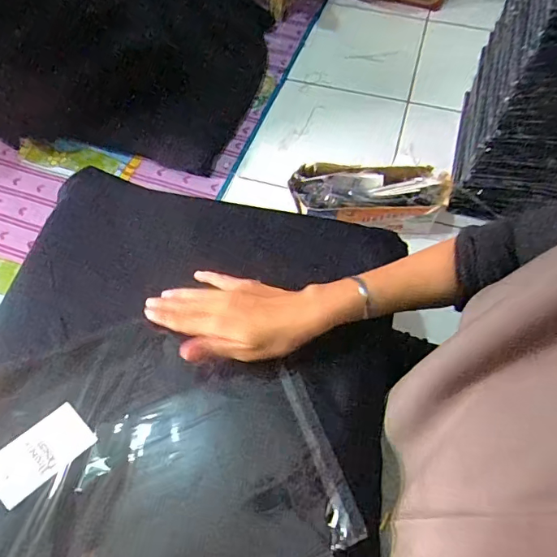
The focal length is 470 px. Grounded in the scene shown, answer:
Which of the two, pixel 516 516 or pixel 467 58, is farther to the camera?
pixel 467 58

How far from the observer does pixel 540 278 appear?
263 millimetres

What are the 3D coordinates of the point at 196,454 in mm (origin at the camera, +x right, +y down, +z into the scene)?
(-72, 154, 412)

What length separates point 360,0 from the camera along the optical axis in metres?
1.12

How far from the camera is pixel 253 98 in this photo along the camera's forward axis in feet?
3.31

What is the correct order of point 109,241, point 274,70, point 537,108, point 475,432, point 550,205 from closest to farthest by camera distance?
point 475,432 < point 109,241 < point 537,108 < point 550,205 < point 274,70

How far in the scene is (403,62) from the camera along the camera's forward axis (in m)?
1.08

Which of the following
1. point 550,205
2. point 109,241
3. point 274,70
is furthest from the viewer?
point 274,70

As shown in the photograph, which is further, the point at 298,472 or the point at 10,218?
the point at 10,218

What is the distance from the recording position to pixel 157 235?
21.61 inches

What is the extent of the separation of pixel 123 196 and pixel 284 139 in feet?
1.51

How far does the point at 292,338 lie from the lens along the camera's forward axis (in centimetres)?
42.8

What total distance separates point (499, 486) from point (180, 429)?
10.39 inches

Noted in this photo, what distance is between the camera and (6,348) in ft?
1.53

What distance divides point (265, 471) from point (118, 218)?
1.102 ft

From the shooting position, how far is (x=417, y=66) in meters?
1.10

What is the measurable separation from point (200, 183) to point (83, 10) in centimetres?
37.9

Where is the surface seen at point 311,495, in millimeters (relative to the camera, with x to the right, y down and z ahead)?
(28, 183, 395)

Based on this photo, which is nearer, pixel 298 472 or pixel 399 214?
pixel 298 472

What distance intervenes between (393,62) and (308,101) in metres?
0.25

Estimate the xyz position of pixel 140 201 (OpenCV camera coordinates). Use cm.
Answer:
(-17.1, -9.5, 58.0)

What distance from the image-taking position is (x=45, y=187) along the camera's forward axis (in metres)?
0.90

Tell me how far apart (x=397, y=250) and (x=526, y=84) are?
0.26m
